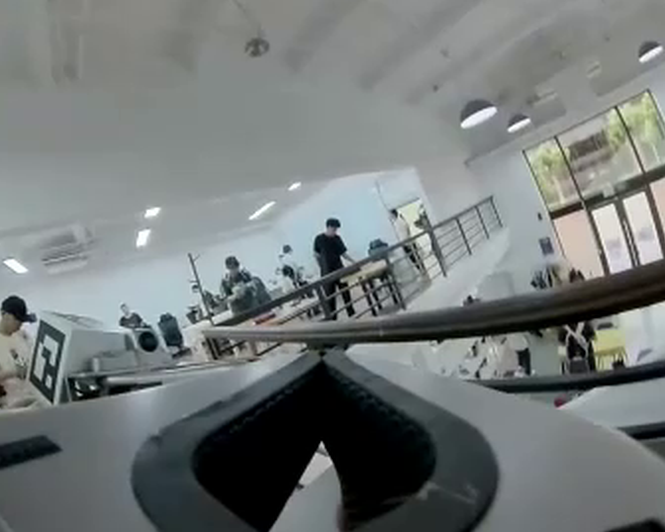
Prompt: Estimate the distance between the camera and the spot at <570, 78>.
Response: 407 centimeters

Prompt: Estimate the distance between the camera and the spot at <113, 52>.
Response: 179 centimeters

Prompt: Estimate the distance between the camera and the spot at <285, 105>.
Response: 319 centimeters

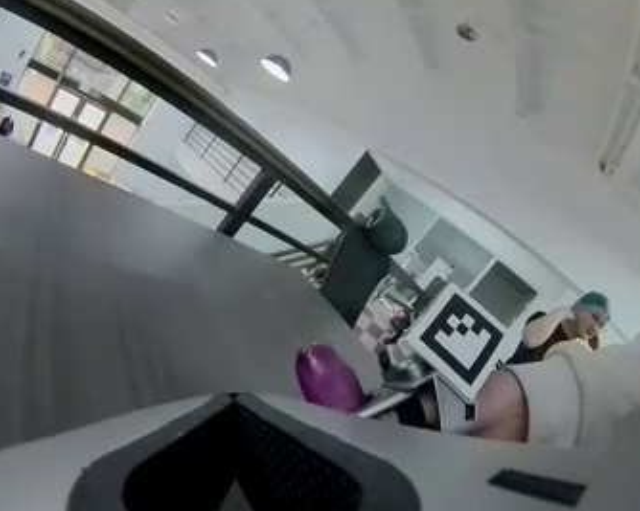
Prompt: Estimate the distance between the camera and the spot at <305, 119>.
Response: 509 centimeters

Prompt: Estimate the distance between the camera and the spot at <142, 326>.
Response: 25 centimeters

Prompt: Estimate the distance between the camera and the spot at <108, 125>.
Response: 512 centimeters

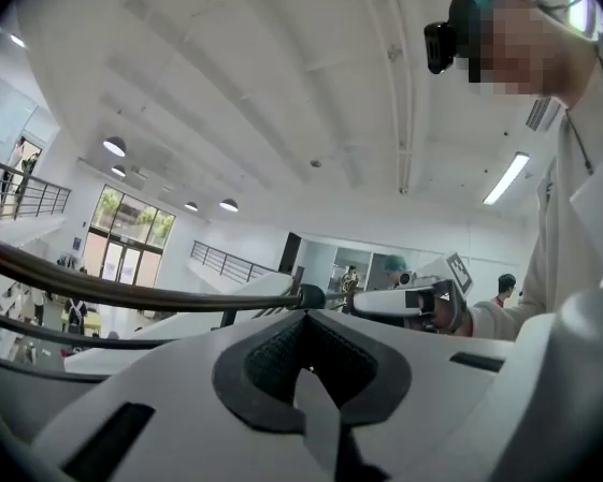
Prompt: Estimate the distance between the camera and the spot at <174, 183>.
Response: 482 centimeters

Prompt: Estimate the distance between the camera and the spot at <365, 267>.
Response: 468 centimeters

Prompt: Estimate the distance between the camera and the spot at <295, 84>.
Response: 170 centimeters

